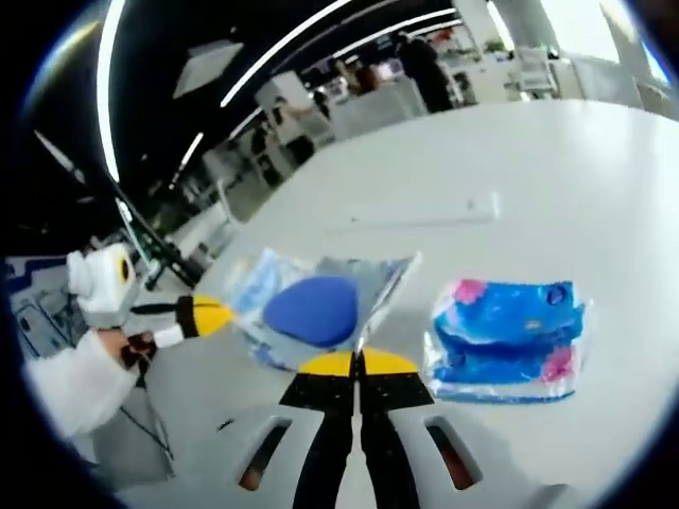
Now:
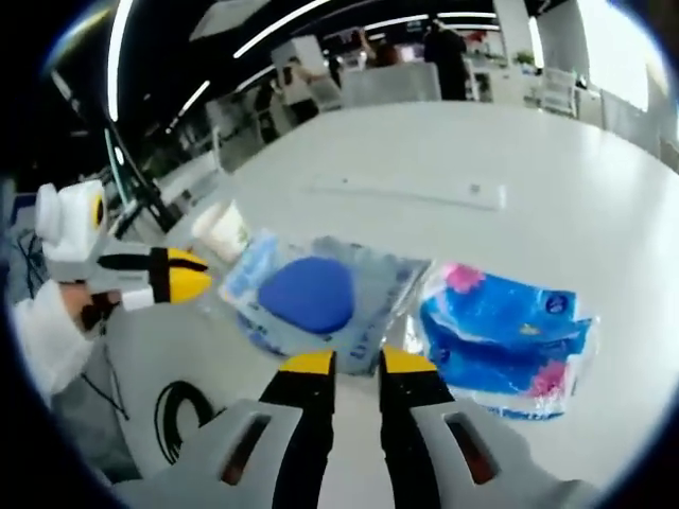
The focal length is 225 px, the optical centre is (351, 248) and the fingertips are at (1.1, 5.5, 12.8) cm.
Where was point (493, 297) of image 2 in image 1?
[497, 302]
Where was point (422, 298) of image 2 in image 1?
[434, 315]
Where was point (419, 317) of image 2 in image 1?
[434, 331]
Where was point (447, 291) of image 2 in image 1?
[455, 305]
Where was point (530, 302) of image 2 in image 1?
[533, 299]
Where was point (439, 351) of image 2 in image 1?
[458, 357]
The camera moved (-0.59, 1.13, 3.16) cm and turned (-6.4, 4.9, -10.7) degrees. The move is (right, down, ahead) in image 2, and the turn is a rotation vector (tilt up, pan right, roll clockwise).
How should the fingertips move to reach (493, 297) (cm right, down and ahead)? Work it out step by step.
In image 1: (497, 302)
Lens distortion: large, but it mostly cancels out here
Corrected for the turn = (497, 302) rotated by (6.4, -4.9, 10.7) degrees = (459, 297)
Disparity in x = 459 - 493 = -34 px
Pixels from centre = 459 - 351 = 108 px
Depth = (focal length · move right - pixels from centre · move ahead) / disparity = (225 · (-0.59) - 108 · 3.16) / (-34) = (-132.75 - 341.28) / (-34) = -474.03 / (-34) = 13.9 cm
Right of the camera ≈ 10.4 cm
Down from the camera ≈ 3.6 cm
Offset = (right, down, depth) - fingertips = (10.4, 3.6, 13.9) - (1.1, 5.5, 12.8) = (9.3, -1.9, 1.1) cm
Is that point where the fingertips would close? no
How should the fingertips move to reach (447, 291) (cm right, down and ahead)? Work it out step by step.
In image 1: (455, 305)
Lens distortion: too large to triangulate
Estimated depth ≈ 15.9 cm
Right of the camera ≈ 7.3 cm
Down from the camera ≈ 3.3 cm
Offset = (right, down, depth) - fingertips = (7.3, 3.3, 15.9) - (1.1, 5.5, 12.8) = (6.2, -2.2, 3.1) cm
Is that point where the fingertips would close? no
